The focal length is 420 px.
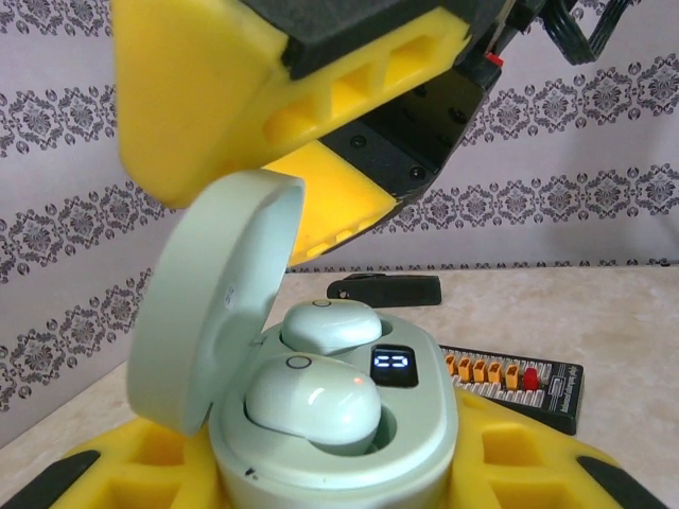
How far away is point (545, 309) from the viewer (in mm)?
478

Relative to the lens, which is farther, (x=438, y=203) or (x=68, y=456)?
(x=438, y=203)

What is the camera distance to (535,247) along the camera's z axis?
0.651 m

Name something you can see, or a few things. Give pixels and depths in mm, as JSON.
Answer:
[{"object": "lit display", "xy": [392, 363], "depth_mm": 77}, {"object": "mint green charging case", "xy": [422, 433], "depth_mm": 58}]

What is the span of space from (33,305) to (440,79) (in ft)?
1.840

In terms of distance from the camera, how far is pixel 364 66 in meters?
0.063

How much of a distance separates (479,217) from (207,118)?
66.6cm

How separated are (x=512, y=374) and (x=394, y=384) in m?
0.326

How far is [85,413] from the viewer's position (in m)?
0.492

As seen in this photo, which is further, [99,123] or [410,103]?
[99,123]

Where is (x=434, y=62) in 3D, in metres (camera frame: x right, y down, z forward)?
(0.018, -0.035, 0.073)

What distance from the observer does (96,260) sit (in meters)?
0.571

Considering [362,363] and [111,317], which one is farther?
[111,317]

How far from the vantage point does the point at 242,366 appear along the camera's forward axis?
3.07 inches

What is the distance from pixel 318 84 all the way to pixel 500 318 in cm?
47.5

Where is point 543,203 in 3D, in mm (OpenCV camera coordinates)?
(316, -82, 621)

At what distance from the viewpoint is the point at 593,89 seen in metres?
0.540

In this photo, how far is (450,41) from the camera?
69 mm
